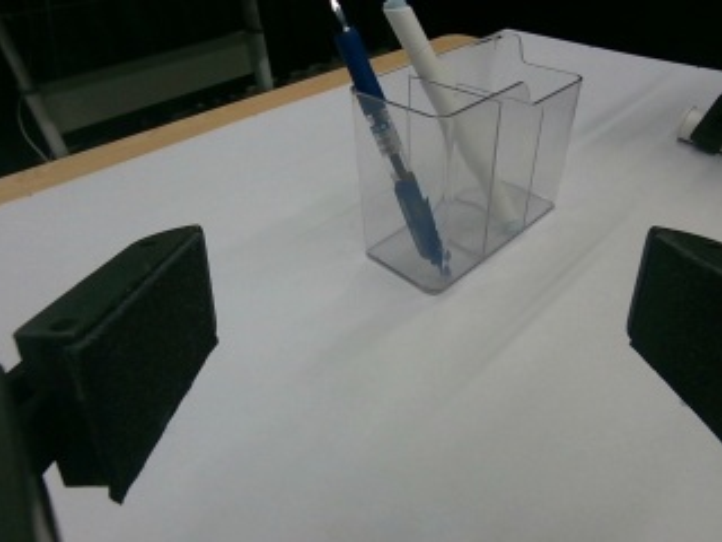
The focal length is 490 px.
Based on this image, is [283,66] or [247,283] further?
[283,66]

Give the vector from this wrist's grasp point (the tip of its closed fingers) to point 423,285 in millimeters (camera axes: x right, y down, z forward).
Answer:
(19, 6, 162)

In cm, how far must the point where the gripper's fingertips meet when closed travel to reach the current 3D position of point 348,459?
11.9

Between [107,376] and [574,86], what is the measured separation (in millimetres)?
277

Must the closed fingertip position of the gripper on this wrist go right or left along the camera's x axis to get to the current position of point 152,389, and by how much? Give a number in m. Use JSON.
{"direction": "left", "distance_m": 0.048}

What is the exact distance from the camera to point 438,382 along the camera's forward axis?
226 millimetres

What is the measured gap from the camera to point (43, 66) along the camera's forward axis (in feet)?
5.640

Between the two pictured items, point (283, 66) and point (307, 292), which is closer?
point (307, 292)

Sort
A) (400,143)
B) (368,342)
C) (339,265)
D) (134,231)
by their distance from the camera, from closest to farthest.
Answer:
(400,143) → (368,342) → (339,265) → (134,231)

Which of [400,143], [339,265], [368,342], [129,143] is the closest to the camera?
[400,143]

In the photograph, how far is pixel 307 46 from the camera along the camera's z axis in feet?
8.333

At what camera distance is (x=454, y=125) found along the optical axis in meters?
0.208

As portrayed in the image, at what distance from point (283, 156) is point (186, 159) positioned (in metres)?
0.083

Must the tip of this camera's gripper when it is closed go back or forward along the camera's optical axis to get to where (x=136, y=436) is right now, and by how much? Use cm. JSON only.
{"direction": "back", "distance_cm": 3.7}

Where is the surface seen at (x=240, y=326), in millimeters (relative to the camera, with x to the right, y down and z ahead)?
(-64, 29, 265)

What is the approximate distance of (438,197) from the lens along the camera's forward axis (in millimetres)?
231

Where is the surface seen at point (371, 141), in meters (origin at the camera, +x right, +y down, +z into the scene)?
(0.005, -0.064, 0.243)

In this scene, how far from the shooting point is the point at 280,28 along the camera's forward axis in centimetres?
238.4

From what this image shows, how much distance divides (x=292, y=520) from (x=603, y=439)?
0.128 m

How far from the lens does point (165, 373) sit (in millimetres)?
80

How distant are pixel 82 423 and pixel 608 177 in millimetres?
370

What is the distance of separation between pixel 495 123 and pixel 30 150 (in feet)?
5.859

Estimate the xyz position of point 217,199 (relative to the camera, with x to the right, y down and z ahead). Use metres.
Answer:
(-0.105, -0.052, 0.367)

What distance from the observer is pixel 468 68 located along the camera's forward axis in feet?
0.955

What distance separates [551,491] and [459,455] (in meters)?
0.037

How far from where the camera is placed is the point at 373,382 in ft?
0.751

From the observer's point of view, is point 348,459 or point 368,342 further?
point 368,342
